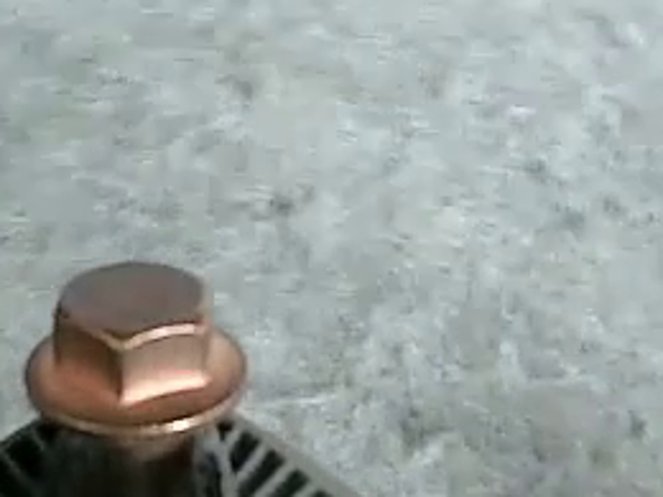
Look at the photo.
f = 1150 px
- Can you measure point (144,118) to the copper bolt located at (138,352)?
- about 188 mm
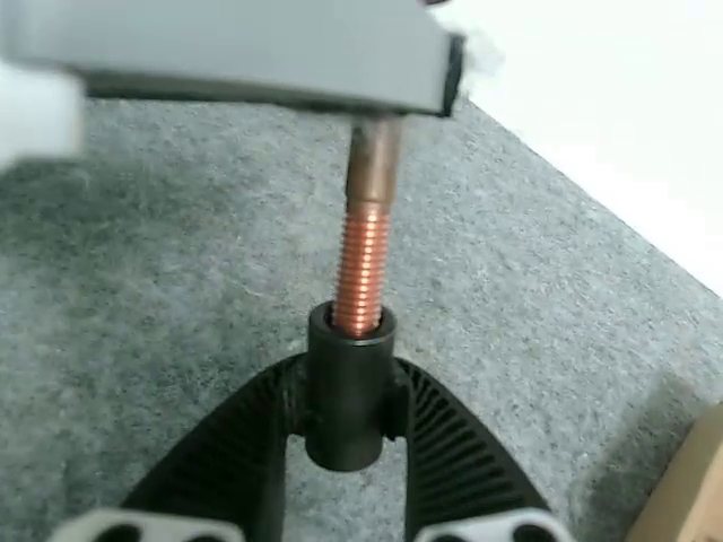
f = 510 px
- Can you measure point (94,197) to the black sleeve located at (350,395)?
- about 194 mm
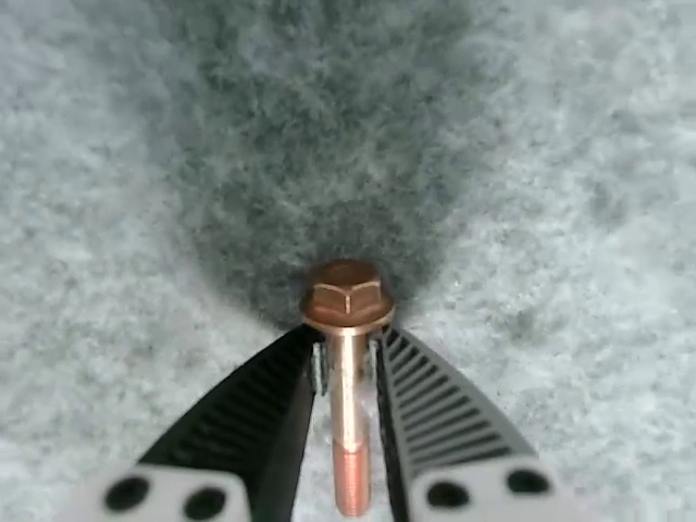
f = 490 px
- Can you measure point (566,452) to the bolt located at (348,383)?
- about 83 mm
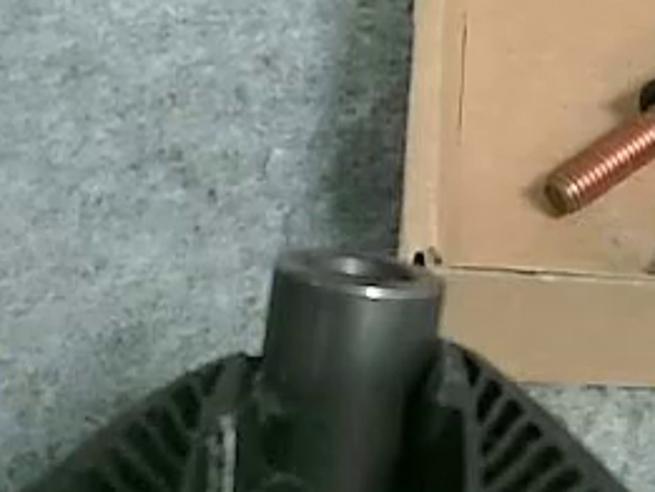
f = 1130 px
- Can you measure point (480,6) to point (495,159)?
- about 49 mm
